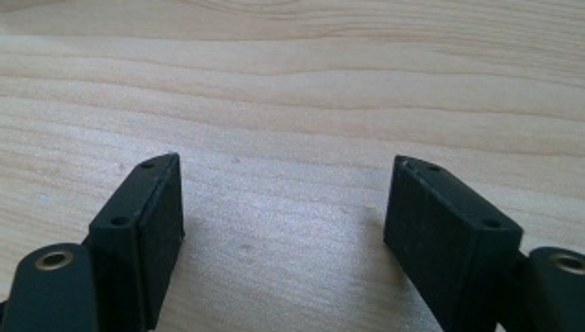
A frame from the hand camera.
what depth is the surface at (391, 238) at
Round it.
0.11 metres
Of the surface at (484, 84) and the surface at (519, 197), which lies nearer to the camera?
The surface at (519, 197)
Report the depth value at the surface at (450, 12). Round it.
0.16 metres
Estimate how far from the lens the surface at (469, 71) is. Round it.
0.15 metres
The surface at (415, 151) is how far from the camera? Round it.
0.13 metres
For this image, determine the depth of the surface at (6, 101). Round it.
0.12 metres
